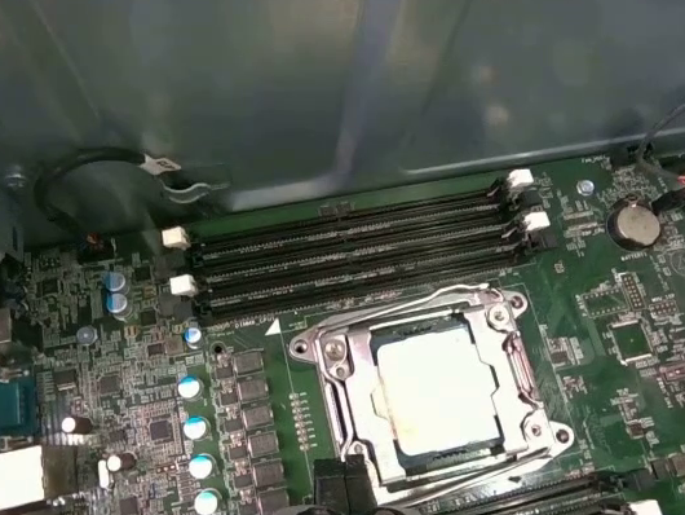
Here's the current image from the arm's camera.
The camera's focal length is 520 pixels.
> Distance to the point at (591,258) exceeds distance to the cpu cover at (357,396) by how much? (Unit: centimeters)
About 4.0cm
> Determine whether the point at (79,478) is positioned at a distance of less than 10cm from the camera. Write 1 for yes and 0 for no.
0
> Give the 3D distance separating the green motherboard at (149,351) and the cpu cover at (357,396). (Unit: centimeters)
About 8.3cm
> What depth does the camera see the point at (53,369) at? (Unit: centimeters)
About 18.9cm
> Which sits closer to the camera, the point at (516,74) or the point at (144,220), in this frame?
The point at (516,74)
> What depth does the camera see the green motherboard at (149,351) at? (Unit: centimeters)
About 19.6cm
